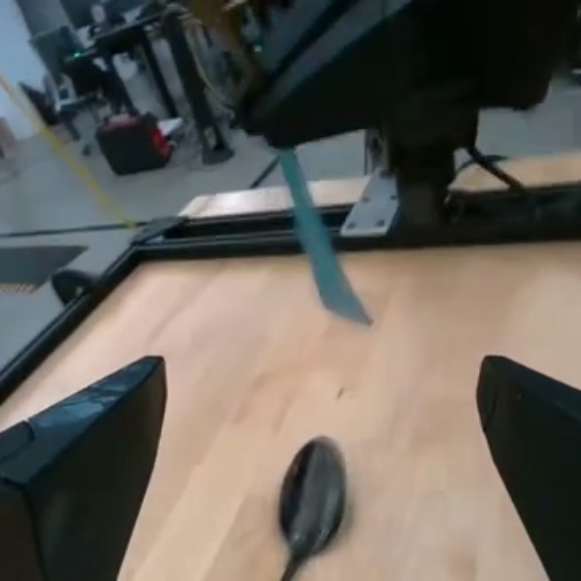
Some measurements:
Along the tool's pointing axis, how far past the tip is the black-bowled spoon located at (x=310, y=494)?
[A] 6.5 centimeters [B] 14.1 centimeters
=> B
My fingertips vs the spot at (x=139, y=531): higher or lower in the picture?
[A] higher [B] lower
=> A
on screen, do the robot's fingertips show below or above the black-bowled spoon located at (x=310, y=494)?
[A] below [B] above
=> B
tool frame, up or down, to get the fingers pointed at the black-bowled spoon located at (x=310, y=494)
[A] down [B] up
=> A
